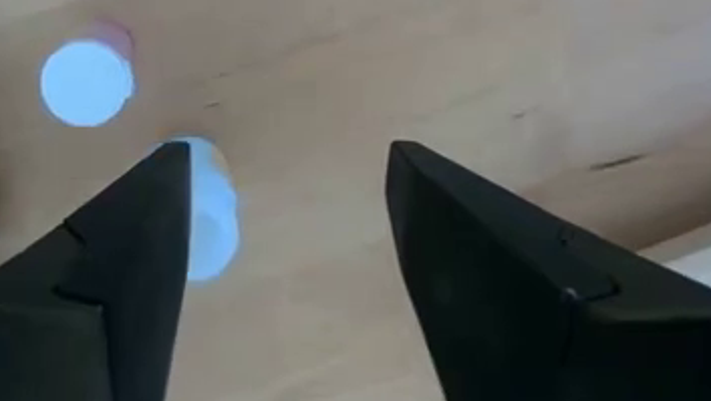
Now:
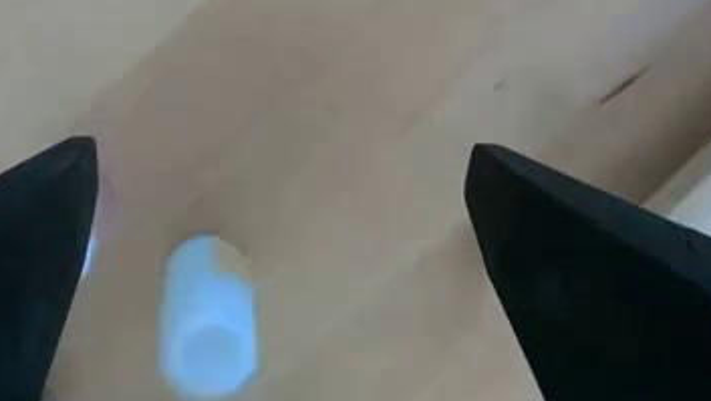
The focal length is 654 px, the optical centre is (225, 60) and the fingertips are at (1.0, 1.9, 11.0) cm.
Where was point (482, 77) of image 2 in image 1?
[502, 104]
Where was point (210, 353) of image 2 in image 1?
[203, 238]
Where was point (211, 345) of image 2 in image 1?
[203, 231]
